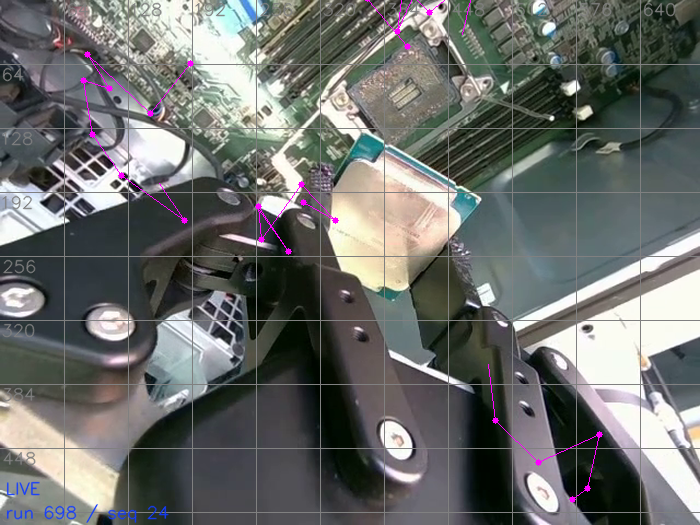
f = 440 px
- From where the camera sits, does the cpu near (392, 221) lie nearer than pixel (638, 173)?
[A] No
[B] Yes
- B
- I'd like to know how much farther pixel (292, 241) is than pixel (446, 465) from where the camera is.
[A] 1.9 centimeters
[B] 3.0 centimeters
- B
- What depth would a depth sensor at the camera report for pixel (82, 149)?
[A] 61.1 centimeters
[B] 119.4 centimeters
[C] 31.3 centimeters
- C
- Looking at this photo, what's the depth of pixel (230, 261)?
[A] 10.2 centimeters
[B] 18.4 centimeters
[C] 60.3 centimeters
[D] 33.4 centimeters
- A
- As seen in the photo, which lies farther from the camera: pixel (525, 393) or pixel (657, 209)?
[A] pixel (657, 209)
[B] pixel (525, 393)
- A
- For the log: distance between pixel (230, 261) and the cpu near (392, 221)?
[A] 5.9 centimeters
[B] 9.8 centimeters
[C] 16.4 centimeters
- A
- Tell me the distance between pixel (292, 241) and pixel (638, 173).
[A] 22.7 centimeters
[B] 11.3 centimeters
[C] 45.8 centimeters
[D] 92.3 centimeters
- A
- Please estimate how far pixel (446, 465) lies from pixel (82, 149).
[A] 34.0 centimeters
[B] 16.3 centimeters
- A
